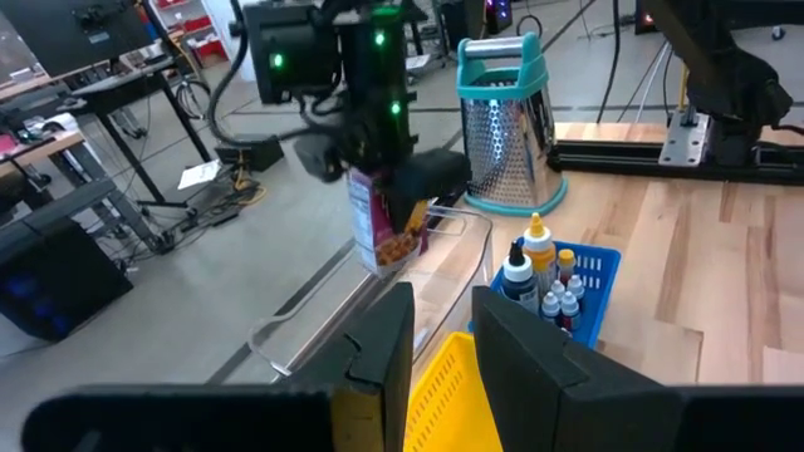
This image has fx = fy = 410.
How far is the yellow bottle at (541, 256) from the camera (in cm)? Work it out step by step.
Real size ≈ 7.2 cm
Opposite edges: (531, 222), (550, 285)
Size in pixels = sqrt((550 - 531)^2 + (285 - 222)^2) = 66 px
Depth = focal length * real size / size in pixels = 410 * 7.2 / 66 = 44.7 cm
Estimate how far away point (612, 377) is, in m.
0.060
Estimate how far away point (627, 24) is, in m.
3.798
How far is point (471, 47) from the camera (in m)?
0.552
